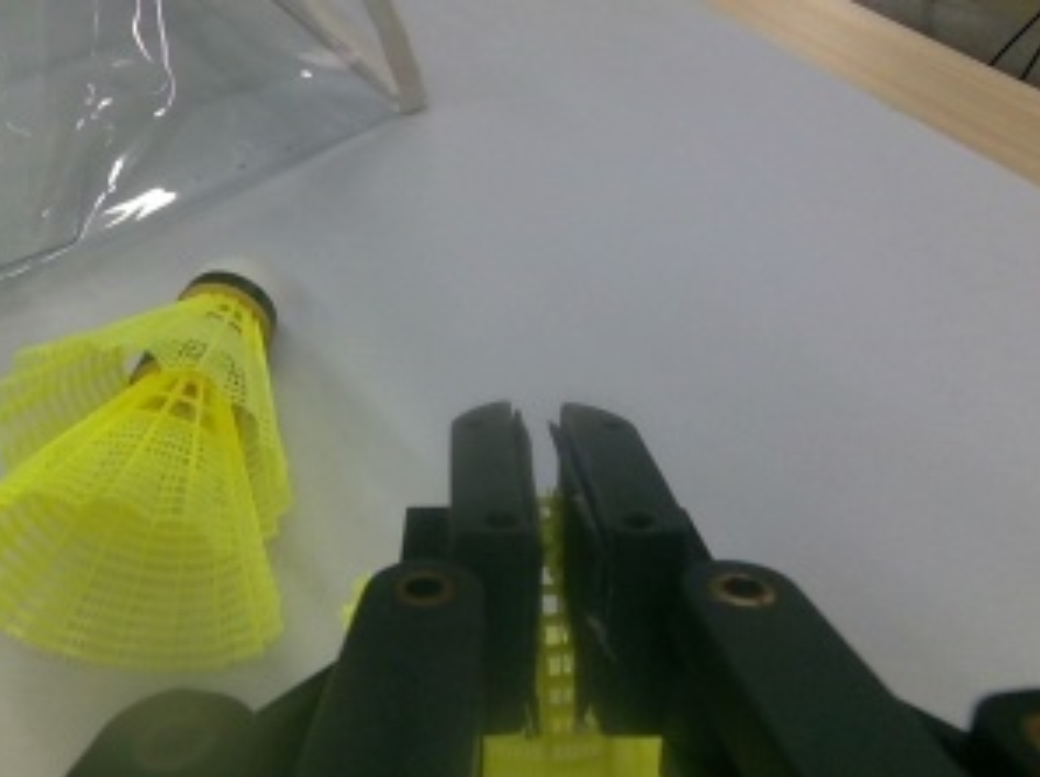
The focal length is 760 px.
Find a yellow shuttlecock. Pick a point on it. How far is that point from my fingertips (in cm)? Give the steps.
Where the fingertips would meet: pixel (528, 463), depth ≈ 11.2 cm
Yellow shuttlecock: pixel (99, 558), depth ≈ 17.3 cm
Forward = object depth - fingertip depth = 17.3 - 11.2 = 6.1 cm
Right of the fingertips ≈ -9.3 cm
Down from the fingertips ≈ 2.5 cm
Distance = √(forward² + right² + down²) = √(6.1² + (-9.3)² + 2.5²) = 11.4 cm
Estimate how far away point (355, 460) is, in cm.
20.2
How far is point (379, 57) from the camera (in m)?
0.296
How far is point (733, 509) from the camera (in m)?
0.195
